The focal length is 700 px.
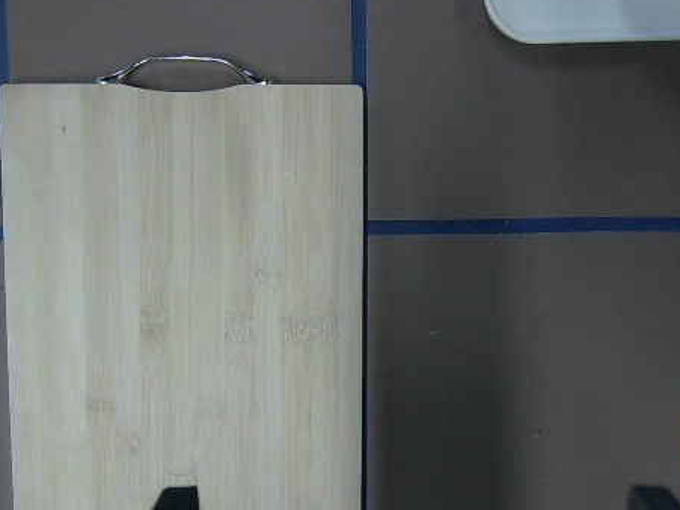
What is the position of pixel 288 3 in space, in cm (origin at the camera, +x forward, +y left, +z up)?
(47.5, 3.5, 16.9)

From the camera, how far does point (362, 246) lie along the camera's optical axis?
18.74 inches

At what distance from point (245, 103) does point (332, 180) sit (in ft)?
0.253

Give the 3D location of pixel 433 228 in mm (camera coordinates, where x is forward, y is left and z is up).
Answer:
(486, -65, 18)

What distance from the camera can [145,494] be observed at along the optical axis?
48.6 centimetres

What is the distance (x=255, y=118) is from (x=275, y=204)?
0.058 m

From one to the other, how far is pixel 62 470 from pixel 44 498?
2.5 centimetres

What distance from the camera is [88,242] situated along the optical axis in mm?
473

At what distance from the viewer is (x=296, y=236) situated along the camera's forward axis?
0.474 m

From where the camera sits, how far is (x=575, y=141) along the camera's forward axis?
481mm

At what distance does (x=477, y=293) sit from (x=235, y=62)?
0.229 meters

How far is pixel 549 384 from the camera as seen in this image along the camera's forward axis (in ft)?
1.612

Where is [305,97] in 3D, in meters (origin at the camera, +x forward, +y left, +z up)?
(0.468, 0.023, 0.105)

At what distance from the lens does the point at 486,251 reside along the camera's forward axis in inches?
19.14

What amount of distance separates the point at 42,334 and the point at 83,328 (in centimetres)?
2.9

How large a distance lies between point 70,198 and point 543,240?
1.063 feet

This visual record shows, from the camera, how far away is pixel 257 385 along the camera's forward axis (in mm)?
481

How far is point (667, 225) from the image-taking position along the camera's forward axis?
483 mm
